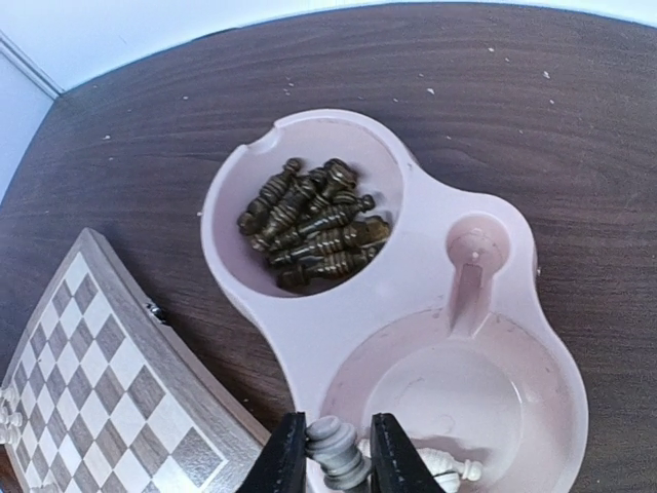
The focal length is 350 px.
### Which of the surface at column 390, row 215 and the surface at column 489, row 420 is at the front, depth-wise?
the surface at column 489, row 420

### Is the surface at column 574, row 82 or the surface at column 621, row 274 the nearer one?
the surface at column 621, row 274

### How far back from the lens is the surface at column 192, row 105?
35.5 centimeters

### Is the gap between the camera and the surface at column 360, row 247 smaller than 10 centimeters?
no

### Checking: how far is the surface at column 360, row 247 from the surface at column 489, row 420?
13.1 centimeters

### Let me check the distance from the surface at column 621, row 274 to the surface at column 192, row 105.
43.4 centimeters

